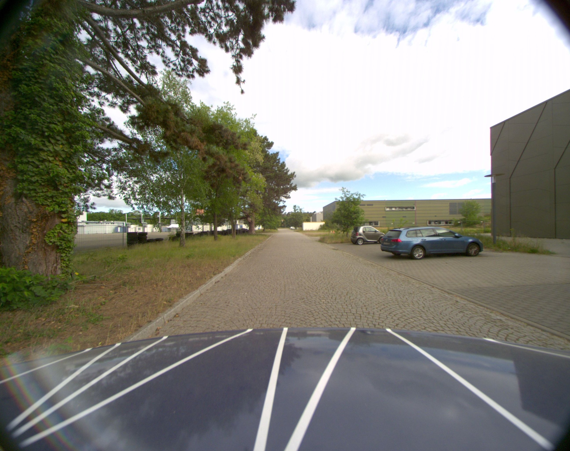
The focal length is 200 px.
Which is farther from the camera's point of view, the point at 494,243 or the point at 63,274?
the point at 494,243

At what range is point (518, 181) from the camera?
1603 centimetres

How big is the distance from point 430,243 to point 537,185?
46.3ft

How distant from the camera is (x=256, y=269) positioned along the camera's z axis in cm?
808

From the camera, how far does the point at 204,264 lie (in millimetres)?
7467

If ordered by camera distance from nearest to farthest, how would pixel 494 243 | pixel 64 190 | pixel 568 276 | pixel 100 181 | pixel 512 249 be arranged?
pixel 64 190, pixel 100 181, pixel 568 276, pixel 512 249, pixel 494 243

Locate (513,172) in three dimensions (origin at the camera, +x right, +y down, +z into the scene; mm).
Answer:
(18720, -4580, 16502)

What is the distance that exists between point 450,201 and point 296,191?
6902 centimetres

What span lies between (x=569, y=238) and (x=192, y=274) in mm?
22849

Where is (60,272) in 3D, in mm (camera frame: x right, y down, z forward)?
(-4107, 819, 3636)

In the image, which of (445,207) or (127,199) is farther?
(445,207)

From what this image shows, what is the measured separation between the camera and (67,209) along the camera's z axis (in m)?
3.79

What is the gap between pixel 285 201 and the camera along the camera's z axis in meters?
33.3

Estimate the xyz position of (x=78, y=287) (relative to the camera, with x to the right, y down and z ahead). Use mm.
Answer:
(-4166, 1198, 4024)

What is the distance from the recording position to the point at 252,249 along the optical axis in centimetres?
1433

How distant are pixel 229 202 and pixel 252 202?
2.14 metres

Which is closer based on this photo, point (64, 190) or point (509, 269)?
point (64, 190)

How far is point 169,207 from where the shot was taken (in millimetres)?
12289

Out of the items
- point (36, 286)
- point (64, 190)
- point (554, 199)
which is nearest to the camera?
point (36, 286)

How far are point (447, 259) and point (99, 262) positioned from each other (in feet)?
48.7

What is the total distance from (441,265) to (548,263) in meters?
3.62

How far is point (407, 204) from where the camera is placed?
236ft

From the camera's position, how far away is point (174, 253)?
10.4 meters
